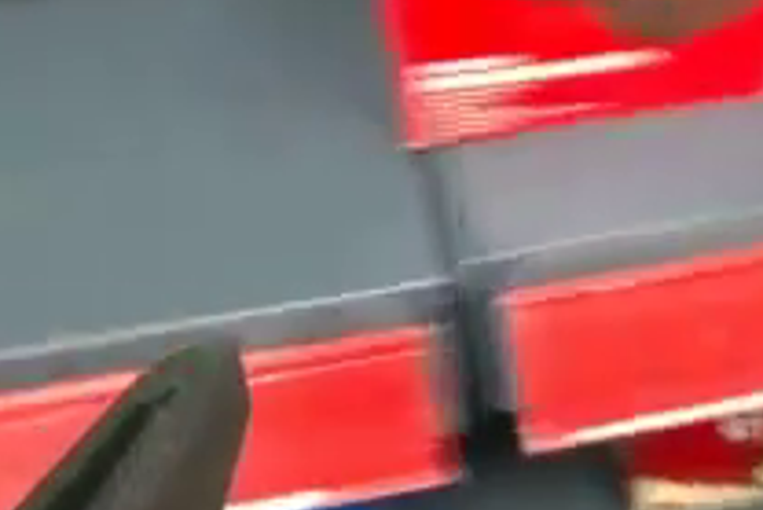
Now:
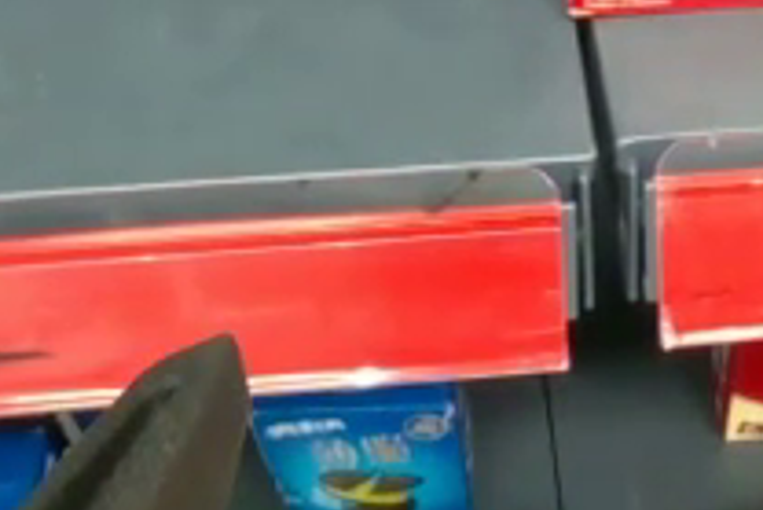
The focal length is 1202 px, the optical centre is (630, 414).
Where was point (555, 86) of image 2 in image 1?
[402, 216]
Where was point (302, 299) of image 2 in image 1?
hidden
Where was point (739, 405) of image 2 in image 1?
[645, 488]
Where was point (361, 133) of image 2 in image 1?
[224, 279]
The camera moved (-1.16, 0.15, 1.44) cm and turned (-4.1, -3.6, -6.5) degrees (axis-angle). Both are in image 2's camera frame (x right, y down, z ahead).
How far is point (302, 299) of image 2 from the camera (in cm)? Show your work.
Same point in image 1: hidden, so can't triangulate
Estimated depth ≈ 26.7 cm
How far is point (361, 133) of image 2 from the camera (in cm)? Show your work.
Same point in image 1: (224, 279)
Lens distortion: small
Without the rotation = (224, 279) rotated by (4.1, 3.6, 6.5) degrees = (325, 154)
Parallax in x = 325 − 361 = -36 px
Pixels from centre = 325 − 630 = -305 px
Depth = (focal length × move right − pixels from centre × move ahead) ÷ parallax = (1202 × (-1.16) − (-305) × 1.44) ÷ (-36) = (-1394.32 − (-439.2)) ÷ (-36) = -955.12 ÷ (-36) = 26.5 cm
